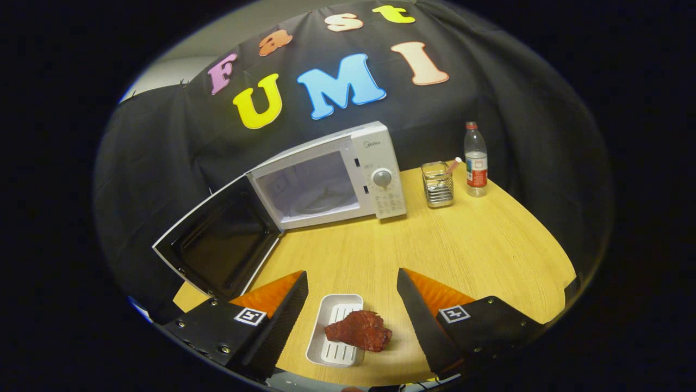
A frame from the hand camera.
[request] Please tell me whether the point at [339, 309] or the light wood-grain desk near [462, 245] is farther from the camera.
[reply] The light wood-grain desk near [462, 245]
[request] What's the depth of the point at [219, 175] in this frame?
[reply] 86.6 centimeters
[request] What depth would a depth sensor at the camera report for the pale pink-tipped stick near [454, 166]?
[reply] 33.2 centimeters
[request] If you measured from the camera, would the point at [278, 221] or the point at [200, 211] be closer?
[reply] The point at [200, 211]
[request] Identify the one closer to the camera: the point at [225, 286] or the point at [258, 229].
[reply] The point at [225, 286]
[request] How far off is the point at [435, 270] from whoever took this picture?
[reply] 26.6 centimeters
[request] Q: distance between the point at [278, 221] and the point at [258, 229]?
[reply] 8.0 centimeters
